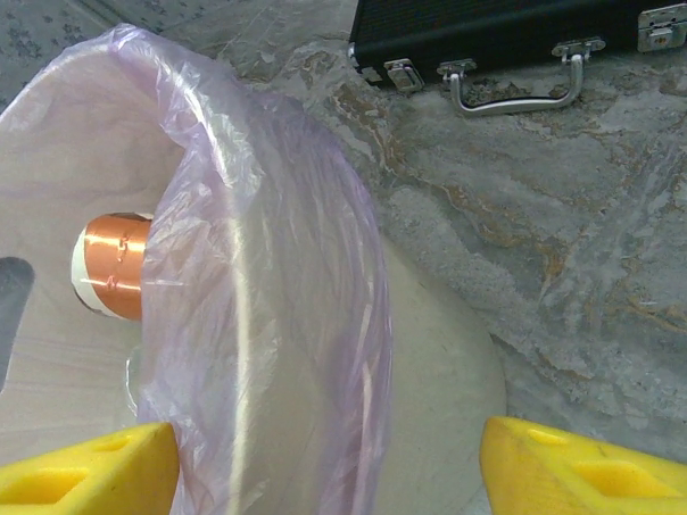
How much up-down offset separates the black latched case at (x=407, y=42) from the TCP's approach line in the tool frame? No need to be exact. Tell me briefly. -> 4 inches up in the wrist view.
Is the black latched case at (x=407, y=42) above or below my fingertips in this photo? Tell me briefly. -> In the photo, the black latched case at (x=407, y=42) is above the fingertips.
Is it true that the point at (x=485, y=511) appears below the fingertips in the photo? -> Yes.
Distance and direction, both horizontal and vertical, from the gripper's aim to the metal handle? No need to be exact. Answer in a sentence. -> You'd go 6 inches right and 2 inches up.
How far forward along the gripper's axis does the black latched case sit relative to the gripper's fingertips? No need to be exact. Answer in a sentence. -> It's 14 inches.
